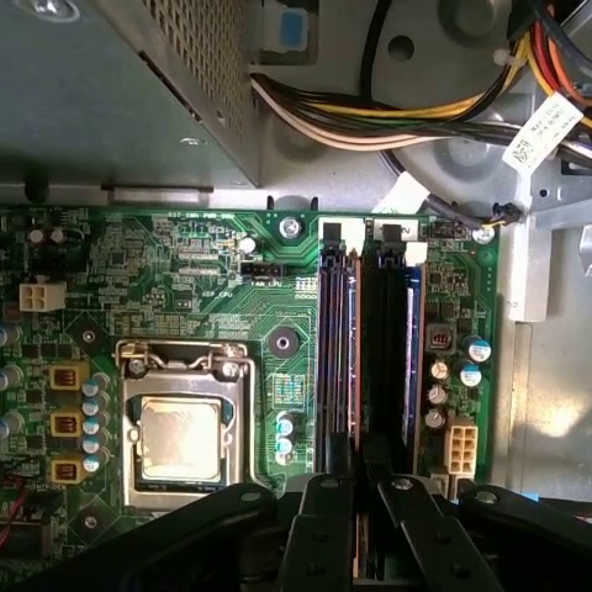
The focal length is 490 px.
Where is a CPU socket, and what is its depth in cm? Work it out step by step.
Pixel: (186, 389)
Endpoints: (123, 426), (243, 426)
Span in the image = 243 - 123 = 120 px
True span ≈ 4.5 cm
Distance from the camera = focal length · true span / span in the image = 490 · 4.5 / 120 = 18.4 cm
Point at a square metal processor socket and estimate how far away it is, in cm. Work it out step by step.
Pixel: (178, 426)
Endpoints: (180, 396), (180, 480)
Span in the image = 480 - 396 = 84 px
True span ≈ 3.3 cm
Distance from the camera = focal length · true span / span in the image = 490 · 3.3 / 84 = 19.2 cm
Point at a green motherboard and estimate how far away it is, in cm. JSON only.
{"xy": [123, 357], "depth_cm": 18.5}
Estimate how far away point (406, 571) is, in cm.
8.6
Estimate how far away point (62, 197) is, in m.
0.189
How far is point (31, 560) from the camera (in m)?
0.195
